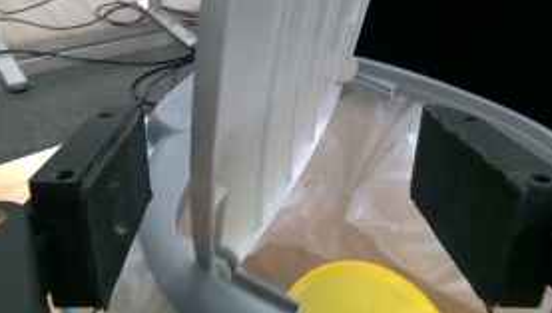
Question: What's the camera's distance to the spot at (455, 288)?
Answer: 0.244 metres.

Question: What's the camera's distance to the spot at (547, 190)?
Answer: 0.074 metres.

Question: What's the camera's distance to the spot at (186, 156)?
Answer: 0.154 metres.

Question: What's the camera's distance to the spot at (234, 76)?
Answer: 0.107 metres.

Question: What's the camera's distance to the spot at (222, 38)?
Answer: 0.096 metres.

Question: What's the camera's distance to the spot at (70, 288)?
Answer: 0.077 metres.

